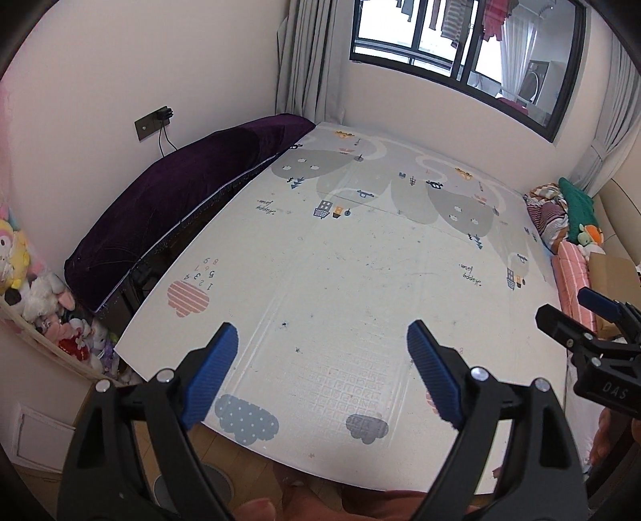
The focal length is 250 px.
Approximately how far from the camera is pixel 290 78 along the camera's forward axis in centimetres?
125.2

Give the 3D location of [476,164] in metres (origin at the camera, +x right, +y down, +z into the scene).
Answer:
(1.050, -0.647, 1.335)

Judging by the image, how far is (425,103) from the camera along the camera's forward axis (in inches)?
48.02

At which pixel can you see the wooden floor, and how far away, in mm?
[257, 465], 704 mm

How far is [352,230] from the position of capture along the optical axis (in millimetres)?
844

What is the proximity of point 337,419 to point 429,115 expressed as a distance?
1647mm

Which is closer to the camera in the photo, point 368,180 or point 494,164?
point 368,180

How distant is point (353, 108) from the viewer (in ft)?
4.685

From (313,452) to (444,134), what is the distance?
173.0cm

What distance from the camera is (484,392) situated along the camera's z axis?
0.205 ft

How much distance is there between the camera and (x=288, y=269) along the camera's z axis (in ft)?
2.373

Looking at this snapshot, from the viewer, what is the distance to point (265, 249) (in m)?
0.765

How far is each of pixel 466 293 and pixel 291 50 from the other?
1621 mm

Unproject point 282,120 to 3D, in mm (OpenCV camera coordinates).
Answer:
(-225, -808, 1243)

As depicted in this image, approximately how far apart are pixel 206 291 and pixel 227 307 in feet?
0.286

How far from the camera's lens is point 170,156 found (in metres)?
0.814

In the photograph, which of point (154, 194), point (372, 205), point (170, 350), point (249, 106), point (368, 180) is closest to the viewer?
point (170, 350)

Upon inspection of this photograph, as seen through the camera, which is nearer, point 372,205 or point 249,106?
point 372,205

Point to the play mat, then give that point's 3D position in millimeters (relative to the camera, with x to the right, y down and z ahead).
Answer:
[361,249], at (129, -36, 797)
